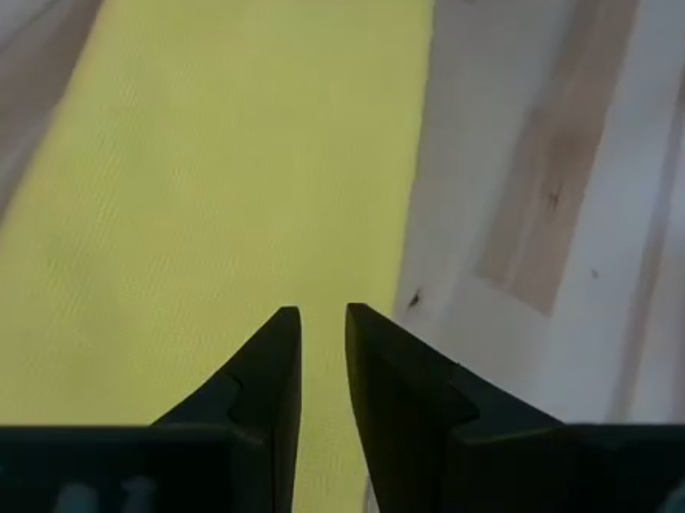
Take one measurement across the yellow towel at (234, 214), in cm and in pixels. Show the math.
Real size ≈ 14.5 cm
Opposite edges: (24, 182), (401, 241)
Size in pixels = √((401 - 24)² + (241 - 182)²) = 382 px
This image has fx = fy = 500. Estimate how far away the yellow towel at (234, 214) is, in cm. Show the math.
Depth = focal length × real size / size in pixels = 500 × 14.5 / 382 = 19.0 cm
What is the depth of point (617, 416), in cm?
19.9
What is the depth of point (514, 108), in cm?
25.1
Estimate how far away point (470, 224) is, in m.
0.22
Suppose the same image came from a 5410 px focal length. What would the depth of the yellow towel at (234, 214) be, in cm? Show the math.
Depth = focal length × real size / size in pixels = 5410 × 14.5 / 382 = 205.4 cm
